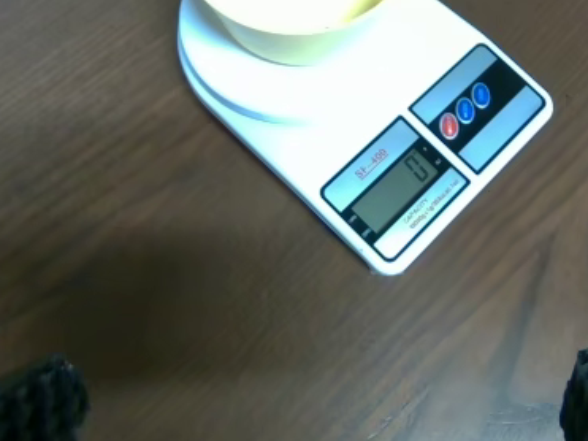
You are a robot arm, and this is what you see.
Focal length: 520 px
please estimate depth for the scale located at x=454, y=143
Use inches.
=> 11.3in.
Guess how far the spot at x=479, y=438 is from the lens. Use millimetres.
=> 253mm.
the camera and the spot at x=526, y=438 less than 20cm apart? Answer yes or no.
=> No.
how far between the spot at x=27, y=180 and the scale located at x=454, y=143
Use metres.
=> 0.251m.
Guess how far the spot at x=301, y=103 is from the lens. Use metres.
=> 0.287m.
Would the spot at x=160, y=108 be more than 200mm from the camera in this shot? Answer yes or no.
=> Yes.
